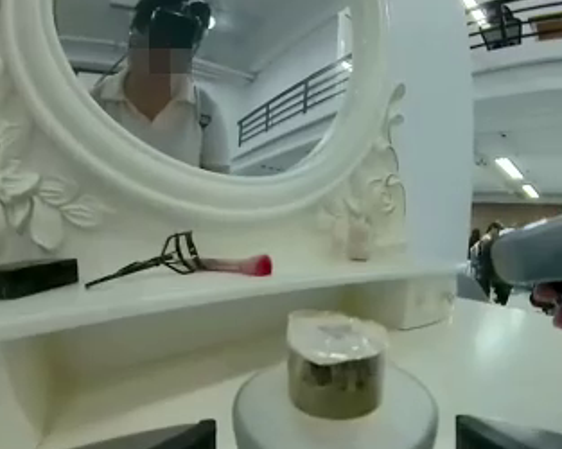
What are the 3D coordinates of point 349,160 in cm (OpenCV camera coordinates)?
(9.5, -9.4, 38.8)

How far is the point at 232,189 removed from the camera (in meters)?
0.293

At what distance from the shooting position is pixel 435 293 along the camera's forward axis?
32.4cm

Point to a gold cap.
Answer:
[340, 365]

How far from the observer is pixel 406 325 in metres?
0.309

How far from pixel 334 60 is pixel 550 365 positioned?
54.5cm

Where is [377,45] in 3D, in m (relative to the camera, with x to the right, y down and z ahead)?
(0.154, -0.325, 0.438)

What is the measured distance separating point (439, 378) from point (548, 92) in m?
2.924

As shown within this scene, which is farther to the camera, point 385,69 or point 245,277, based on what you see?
point 385,69

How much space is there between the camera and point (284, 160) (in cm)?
37.9

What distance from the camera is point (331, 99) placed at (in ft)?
1.431

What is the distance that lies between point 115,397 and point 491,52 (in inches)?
128.52

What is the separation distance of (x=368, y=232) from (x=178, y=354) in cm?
28.0

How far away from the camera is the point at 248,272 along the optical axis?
0.213m

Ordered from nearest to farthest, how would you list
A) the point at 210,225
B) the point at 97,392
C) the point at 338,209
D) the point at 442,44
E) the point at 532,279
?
the point at 532,279
the point at 97,392
the point at 210,225
the point at 338,209
the point at 442,44

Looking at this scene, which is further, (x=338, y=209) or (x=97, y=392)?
(x=338, y=209)

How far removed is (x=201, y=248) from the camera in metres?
0.280

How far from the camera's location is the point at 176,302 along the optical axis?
16.0 cm
